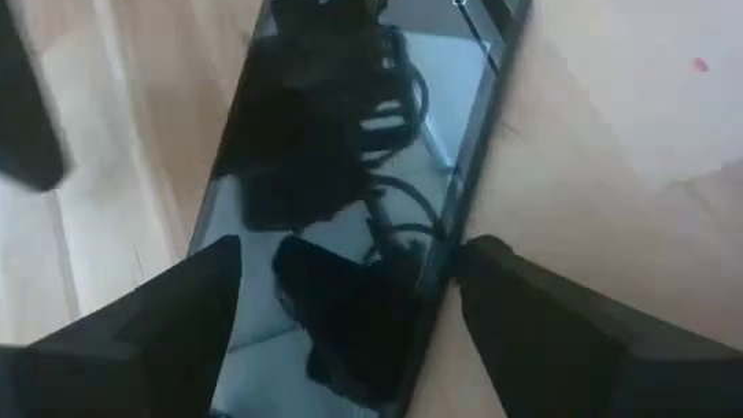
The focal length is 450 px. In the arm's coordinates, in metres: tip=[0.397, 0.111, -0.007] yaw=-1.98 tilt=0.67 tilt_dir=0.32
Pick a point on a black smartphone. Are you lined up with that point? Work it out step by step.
Black smartphone: pixel (366, 173)
Where the gripper would land if lowered straight down: (349, 249)
Error right in the picture ~ 0.007 m
Error up in the picture ~ 0.018 m
Picture right, in the arm's axes = (cos(yaw), sin(yaw)) = (cos(-1.98), sin(-1.98)) = (-0.398, -0.917)
Picture up, in the arm's axes = (-sin(yaw), cos(yaw)) = (0.917, -0.398)
Move = error right * picture right + error up * picture up = 0.007 * (-0.398, -0.917) + 0.018 * (0.917, -0.398) = (0.014, -0.014) m
New position = tip + move = (0.397, 0.111) + (0.014, -0.014) = (0.411, 0.097) m
Length of the move = sqrt(0.014**2 + (-0.014)**2) = 0.01980 m
Lined up (within 0.02 m)? 0.01980 < 0.02, so yes
